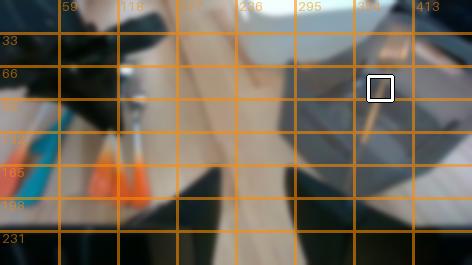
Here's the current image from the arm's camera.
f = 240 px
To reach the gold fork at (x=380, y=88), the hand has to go right.
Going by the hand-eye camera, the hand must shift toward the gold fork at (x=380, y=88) up.
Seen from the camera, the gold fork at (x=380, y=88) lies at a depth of 26 cm.
